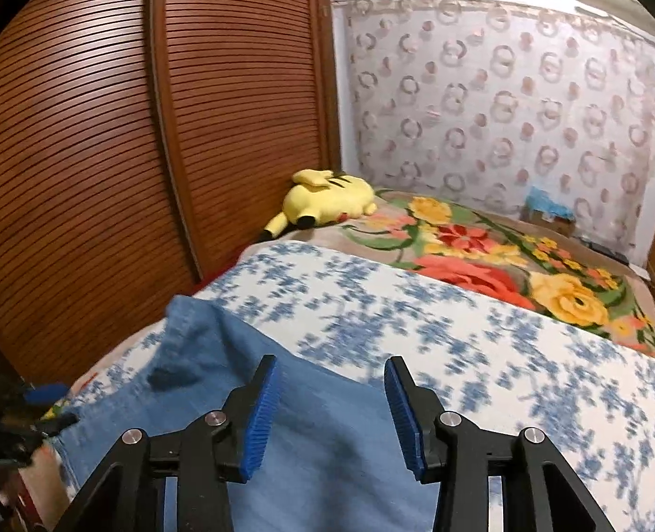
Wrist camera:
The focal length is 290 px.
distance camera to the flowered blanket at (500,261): 37.1 inches
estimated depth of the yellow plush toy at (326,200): 41.7 inches
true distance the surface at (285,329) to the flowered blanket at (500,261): 36.6 inches
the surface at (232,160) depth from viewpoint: 34.3 inches
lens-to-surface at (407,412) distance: 3.2 inches
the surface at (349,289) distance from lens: 13.6 inches
